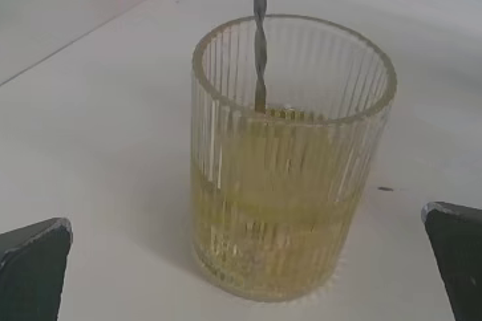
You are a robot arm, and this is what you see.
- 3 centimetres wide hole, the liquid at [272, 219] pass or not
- No
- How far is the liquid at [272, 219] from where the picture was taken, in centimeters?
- 18.2 centimetres
